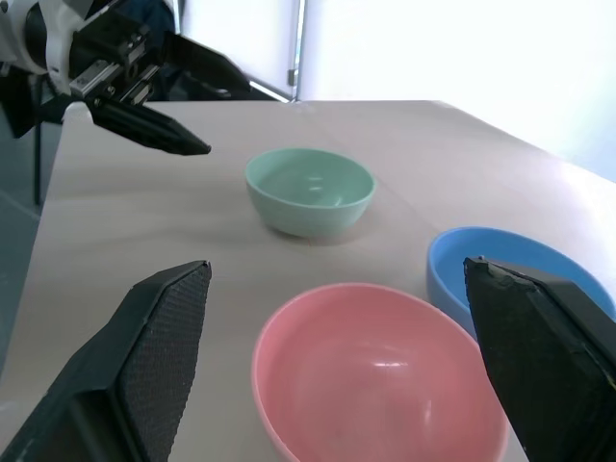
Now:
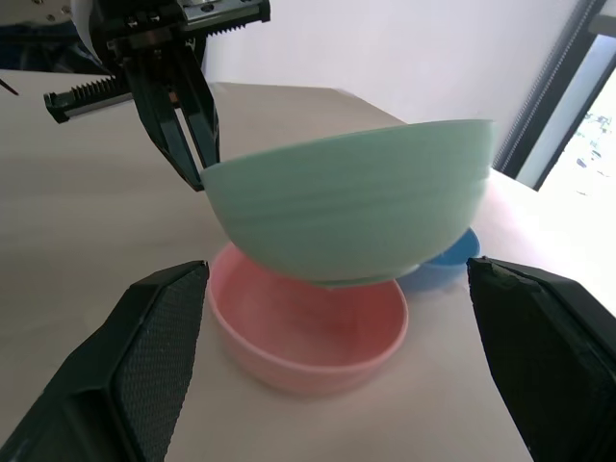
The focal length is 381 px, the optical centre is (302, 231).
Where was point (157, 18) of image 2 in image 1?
moved
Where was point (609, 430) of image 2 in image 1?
on the gripper
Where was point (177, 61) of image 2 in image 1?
moved
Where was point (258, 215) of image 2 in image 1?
moved
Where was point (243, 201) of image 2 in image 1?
moved
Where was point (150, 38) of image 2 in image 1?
moved
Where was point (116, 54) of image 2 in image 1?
moved
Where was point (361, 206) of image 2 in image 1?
moved
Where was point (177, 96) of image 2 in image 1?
moved
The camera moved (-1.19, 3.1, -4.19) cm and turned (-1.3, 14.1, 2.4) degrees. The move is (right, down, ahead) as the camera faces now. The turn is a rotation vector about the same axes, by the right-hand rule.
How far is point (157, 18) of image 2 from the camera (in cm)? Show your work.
Match in image 1: it moved, so can't triangulate
Estimated depth ≈ 17.6 cm
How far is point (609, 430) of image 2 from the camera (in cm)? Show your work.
Match in image 1: it moves with the camera, so can't triangulate
Estimated depth ≈ 5.7 cm
